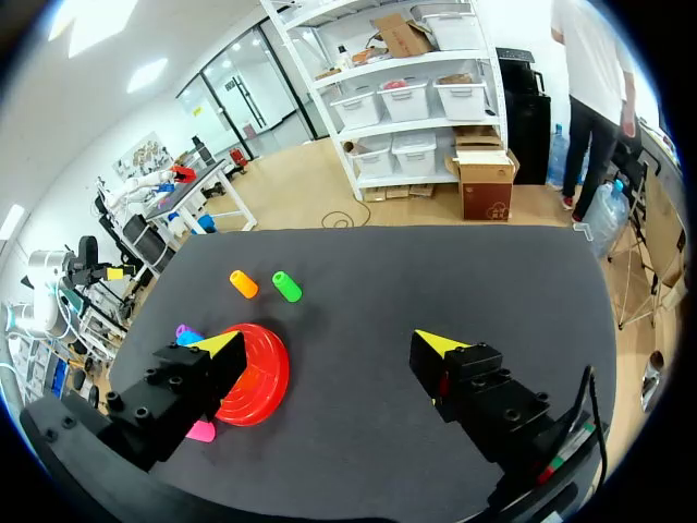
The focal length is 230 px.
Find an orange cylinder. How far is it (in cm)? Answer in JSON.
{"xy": [241, 280], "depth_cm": 40.6}
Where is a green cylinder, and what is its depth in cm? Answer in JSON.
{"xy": [281, 280], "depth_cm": 35.8}
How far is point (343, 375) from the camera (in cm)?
26.9
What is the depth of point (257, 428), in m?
0.242
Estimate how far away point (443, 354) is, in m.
0.075
